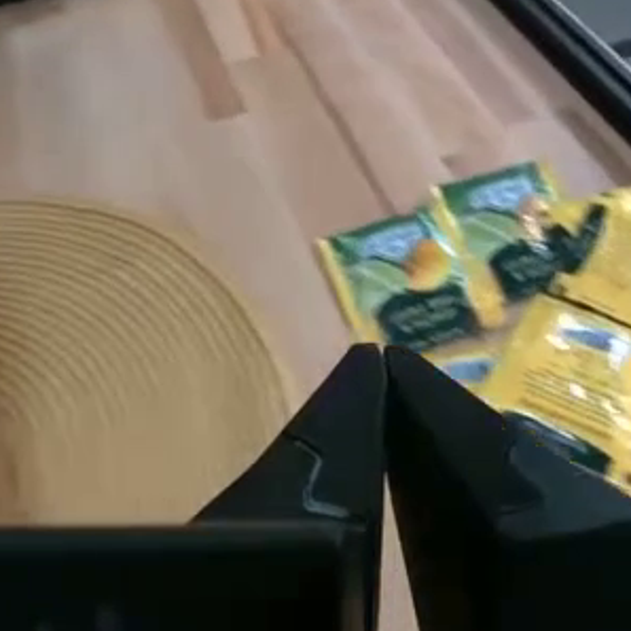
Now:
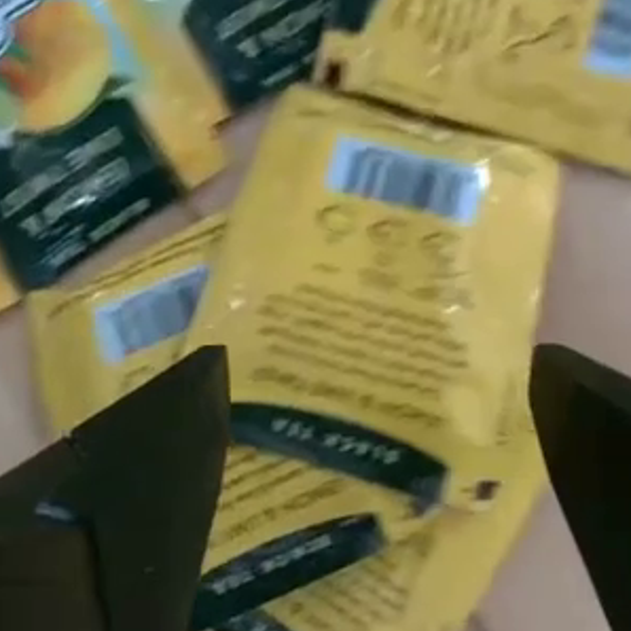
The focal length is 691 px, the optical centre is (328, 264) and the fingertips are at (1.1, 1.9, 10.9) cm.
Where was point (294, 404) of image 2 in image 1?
[534, 416]
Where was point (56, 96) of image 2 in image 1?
[425, 278]
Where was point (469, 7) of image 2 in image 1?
[628, 273]
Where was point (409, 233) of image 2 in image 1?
[595, 358]
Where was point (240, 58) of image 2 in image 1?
[514, 279]
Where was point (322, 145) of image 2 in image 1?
[553, 316]
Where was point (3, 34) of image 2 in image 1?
[405, 249]
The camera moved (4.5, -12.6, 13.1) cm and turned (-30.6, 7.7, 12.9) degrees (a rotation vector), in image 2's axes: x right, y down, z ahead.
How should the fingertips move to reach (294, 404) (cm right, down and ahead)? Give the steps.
Match in image 1: (534, 416)
Lens distortion: small
With the camera's turn undone = (534, 416) rotated by (30.6, -7.7, -12.9) degrees = (428, -1)
Parallax in y = -1 − 404 = -405 px
Pixels from centre = -1 − 264 = -265 px
Depth = (focal length × move down − pixels from centre × move ahead) / parallax = (691 × (-12.6) − (-265) × 13.1) / (-405) = (-8706.6 − (-3471.5)) / (-405) = -5235.1 / (-405) = 12.9 cm
Right of the camera = (x − centre x) × depth / focal length = (294 − 328) × 12.9 / 691 = -0.6 cm
Down from the camera = (y − centre y) × depth / focal length = (404 − 264) × 12.9 / 691 = 2.6 cm
Offset = (right, down, depth) − fingertips = (-0.6, 2.6, 12.9) − (1.1, 1.9, 10.9) = (-1.7, 0.7, 2.0) cm
If I closed now, would that point be between the fingertips? no
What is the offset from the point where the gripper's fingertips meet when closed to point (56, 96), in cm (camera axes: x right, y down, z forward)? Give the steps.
Match in image 1: (425, 278)
Lens distortion: small
With the camera's turn undone = (425, 278) rotated by (30.6, -7.7, -12.9) degrees = (292, -137)
Parallax in x = 292 − 56 = 236 px
Pixels from centre = 292 − 328 = -36 px
Depth = (focal length × move right − pixels from centre × move ahead) / parallax = (691 × 4.5 − (-36) × 13.1) / 236 = (3109.5 − (-471.6)) / 236 = 3581.1 / 236 = 15.2 cm
Right of the camera = (x − centre x) × depth / focal length = (56 − 328) × 15.2 / 691 = -6.0 cm
Down from the camera = (y − centre y) × depth / focal length = (96 − 264) × 15.2 / 691 = -3.7 cm
Offset = (right, down, depth) − fingertips = (-6.0, -3.7, 15.2) − (1.1, 1.9, 10.9) = (-7.1, -5.6, 4.3) cm
If I closed now, would that point be between the fingertips? no
